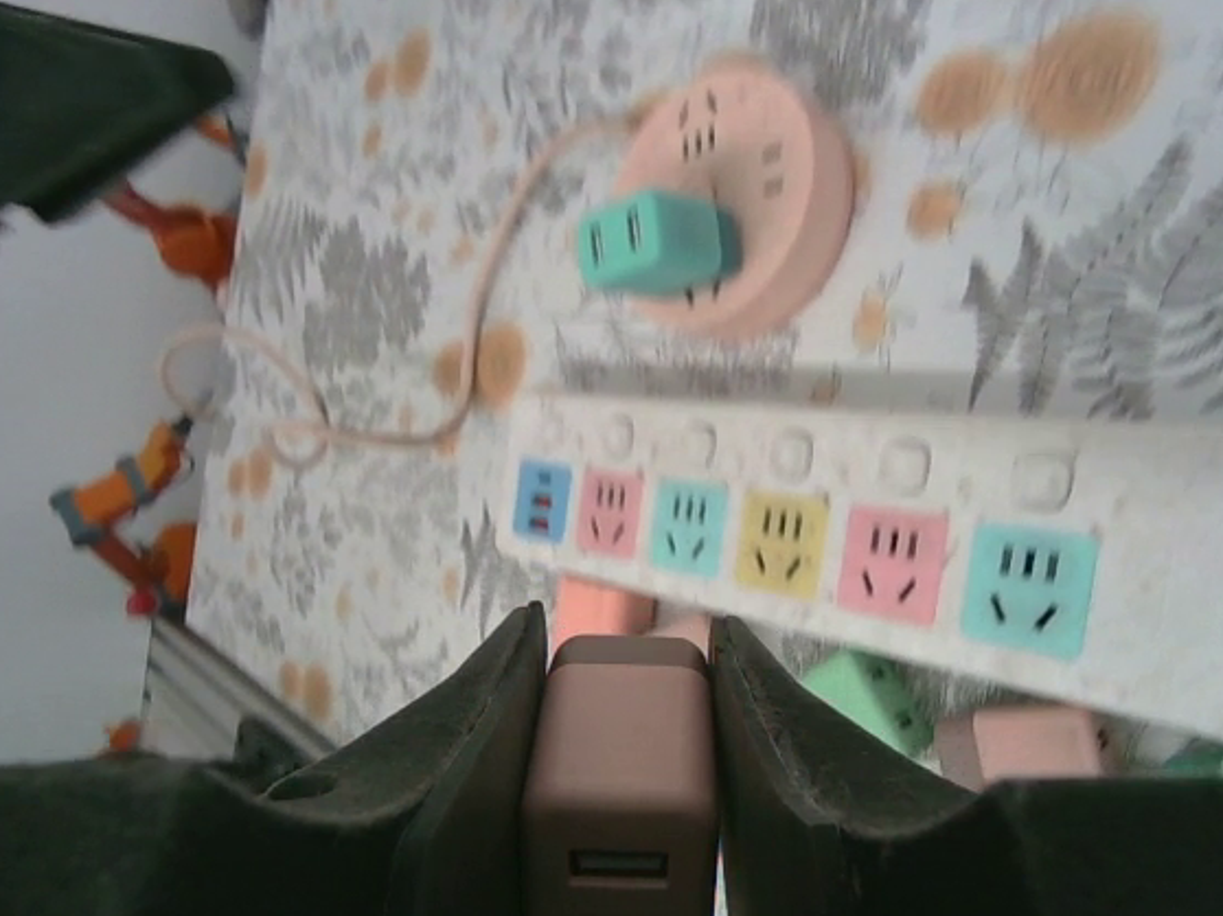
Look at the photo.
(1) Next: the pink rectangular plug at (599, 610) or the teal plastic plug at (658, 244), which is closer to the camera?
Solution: The teal plastic plug is closer.
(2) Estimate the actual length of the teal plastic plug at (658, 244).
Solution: I'd say 2.4 inches.
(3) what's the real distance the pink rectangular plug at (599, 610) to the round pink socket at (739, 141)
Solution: It comes to 7.5 inches.
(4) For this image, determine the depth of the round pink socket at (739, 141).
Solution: Estimated at 12.6 inches.
